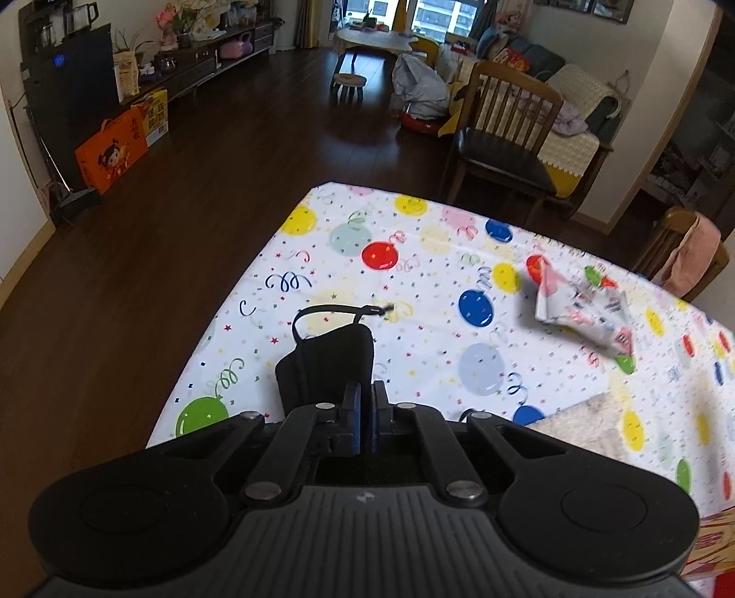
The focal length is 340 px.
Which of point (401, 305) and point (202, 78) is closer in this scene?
point (401, 305)

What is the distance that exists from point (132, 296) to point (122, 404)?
428 mm

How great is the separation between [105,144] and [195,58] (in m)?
1.243

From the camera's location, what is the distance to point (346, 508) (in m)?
0.055

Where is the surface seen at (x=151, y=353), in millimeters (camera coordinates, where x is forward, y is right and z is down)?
(966, -697, 153)

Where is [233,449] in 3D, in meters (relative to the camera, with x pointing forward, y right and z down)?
(0.073, -0.032, 0.034)

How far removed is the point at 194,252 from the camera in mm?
1241

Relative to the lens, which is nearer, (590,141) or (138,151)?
(590,141)

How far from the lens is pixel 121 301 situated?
1.054 m

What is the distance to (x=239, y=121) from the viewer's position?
77.30 inches

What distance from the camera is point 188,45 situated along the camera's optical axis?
6.120ft

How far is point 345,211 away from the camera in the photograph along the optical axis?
0.373m

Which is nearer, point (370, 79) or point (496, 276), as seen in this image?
point (496, 276)

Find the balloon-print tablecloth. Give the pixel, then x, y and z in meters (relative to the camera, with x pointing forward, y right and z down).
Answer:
(413, 284), at (0.324, 0.047, -0.021)

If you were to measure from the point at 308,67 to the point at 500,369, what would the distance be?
12.023 ft

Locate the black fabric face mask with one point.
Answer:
[331,364]

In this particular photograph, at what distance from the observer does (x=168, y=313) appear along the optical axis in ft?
3.503

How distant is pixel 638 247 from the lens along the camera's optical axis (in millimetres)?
1862

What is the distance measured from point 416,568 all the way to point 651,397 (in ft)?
1.359
